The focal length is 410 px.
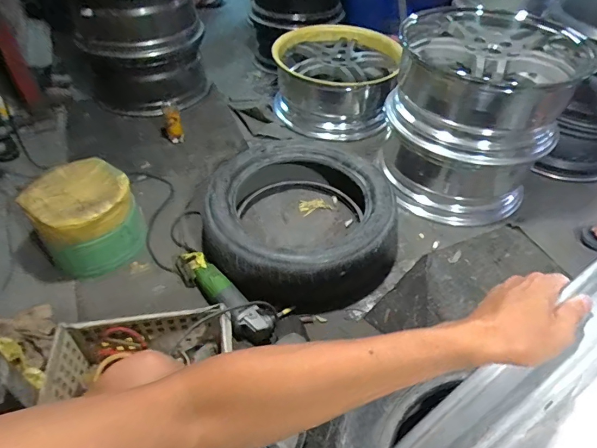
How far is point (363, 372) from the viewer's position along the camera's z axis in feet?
1.068

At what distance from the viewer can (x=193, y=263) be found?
102.5cm

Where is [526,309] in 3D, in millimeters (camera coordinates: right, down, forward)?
(192, 72, 343)

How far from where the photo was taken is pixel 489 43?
1.140m

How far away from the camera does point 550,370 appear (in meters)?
0.359

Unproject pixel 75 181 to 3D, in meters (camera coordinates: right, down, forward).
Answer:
(-0.563, -0.106, 1.027)

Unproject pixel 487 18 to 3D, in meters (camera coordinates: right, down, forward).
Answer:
(0.551, -0.600, 1.186)

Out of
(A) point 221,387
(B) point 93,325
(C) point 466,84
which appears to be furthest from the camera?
(C) point 466,84

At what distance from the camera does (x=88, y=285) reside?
41.58 inches

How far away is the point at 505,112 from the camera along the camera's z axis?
104.0 cm

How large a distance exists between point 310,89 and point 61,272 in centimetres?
104.1

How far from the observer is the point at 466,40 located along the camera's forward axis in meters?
1.130

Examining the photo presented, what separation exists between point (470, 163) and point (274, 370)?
1.017 metres

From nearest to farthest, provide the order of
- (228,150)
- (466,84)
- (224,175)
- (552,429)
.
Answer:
(552,429) < (466,84) < (224,175) < (228,150)

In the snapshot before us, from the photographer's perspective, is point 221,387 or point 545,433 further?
point 545,433

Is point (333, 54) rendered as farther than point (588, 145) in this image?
Yes

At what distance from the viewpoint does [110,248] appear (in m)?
1.063

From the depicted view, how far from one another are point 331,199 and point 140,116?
88.2cm

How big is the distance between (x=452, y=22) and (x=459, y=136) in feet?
1.190

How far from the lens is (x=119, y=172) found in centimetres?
109.1

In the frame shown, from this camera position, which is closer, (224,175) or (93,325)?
(93,325)

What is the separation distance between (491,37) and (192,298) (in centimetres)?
109.1

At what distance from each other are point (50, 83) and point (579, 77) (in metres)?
1.877
